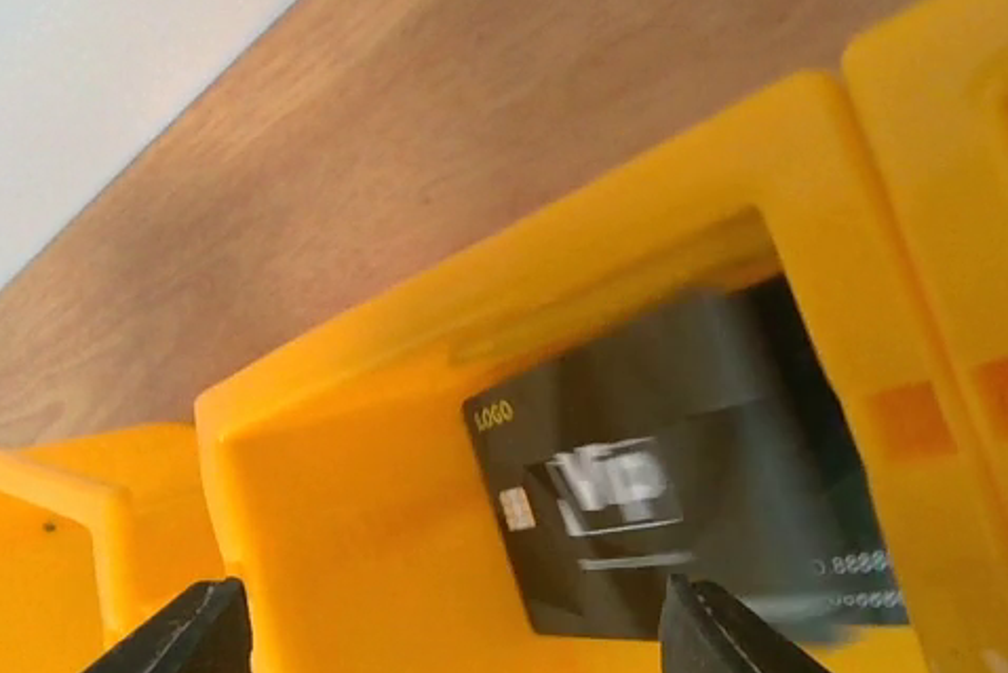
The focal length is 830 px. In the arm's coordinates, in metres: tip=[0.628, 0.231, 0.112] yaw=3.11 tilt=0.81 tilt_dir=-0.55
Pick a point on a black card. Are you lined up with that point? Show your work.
Black card: at (682, 444)
Where the gripper would land if it went straight down: (724, 497)
Gap right in the picture: about -0.008 m
Gap up in the picture: about 0.008 m
Picture right, in the arm's axes = (cos(yaw), sin(yaw)) = (cos(3.11), sin(3.11)) = (-1.000, 0.032)
Picture up, in the arm's axes = (-sin(yaw), cos(yaw)) = (-0.032, -1.000)
Move = gap right * picture right + gap up * picture up = -0.008 * (-1.000, 0.032) + 0.008 * (-0.032, -1.000) = (0.008, -0.008) m
New position = tip + move = (0.628, 0.231) + (0.008, -0.008) = (0.636, 0.223) m
Distance to move = sqrt(0.008^2 + (-0.008)^2) = 0.011 m
Lined up (within 0.02 m)? 0.011 < 0.02, so yes
